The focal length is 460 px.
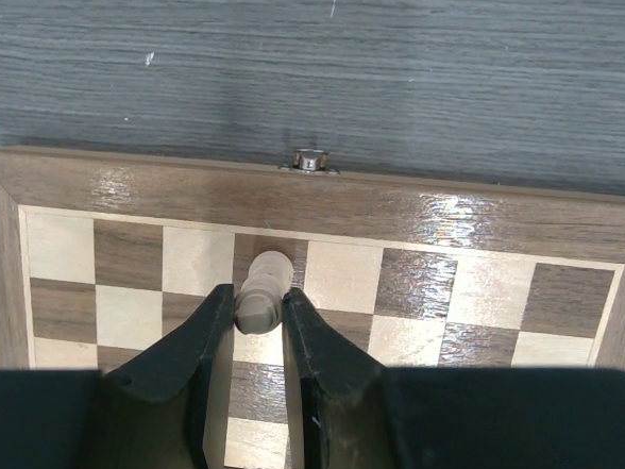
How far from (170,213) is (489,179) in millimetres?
139

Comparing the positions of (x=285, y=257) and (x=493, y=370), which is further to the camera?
(x=285, y=257)

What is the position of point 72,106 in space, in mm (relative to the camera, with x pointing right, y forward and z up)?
(-109, 199, 58)

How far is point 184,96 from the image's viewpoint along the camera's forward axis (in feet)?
0.65

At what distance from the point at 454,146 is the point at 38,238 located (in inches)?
7.29

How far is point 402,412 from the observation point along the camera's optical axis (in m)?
0.04

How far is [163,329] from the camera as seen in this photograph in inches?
7.87

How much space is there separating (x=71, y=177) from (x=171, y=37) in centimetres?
7.3

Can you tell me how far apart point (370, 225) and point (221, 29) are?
0.10 metres

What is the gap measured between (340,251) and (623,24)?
0.14 meters

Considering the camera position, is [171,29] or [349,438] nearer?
[349,438]

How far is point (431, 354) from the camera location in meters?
0.20

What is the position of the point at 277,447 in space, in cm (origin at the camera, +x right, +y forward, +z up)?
(-1.7, 21.5, -10.1)

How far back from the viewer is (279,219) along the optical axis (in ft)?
0.62

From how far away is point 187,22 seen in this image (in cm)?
19.1

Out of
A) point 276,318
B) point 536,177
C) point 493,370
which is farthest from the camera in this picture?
point 536,177

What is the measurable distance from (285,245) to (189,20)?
103 mm

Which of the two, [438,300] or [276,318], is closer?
[276,318]

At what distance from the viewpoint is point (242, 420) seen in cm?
21.1

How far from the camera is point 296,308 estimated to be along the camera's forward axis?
125 mm

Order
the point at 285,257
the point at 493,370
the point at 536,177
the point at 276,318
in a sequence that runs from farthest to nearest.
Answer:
the point at 536,177 → the point at 285,257 → the point at 276,318 → the point at 493,370

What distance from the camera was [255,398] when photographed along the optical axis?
0.684ft

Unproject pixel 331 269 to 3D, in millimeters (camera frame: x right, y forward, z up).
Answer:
(7, 194, -15)
